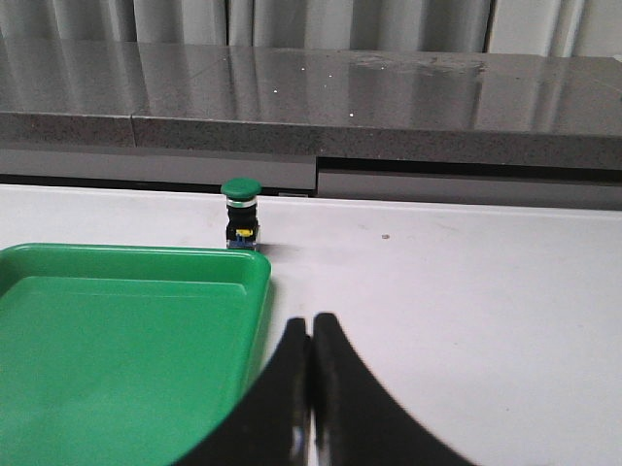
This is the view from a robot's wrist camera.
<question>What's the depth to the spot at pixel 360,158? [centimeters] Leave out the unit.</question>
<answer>60.6</answer>
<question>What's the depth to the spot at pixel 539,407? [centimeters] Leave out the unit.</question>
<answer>32.7</answer>
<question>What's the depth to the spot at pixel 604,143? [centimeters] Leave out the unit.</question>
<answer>54.5</answer>
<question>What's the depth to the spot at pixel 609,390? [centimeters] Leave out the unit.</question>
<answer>34.1</answer>
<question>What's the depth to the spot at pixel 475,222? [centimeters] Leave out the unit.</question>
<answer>55.9</answer>
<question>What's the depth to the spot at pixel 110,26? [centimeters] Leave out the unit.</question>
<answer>117.0</answer>
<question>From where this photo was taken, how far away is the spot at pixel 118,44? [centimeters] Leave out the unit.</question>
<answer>105.1</answer>
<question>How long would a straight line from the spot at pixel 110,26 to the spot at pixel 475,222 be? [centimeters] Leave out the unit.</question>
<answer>102.6</answer>
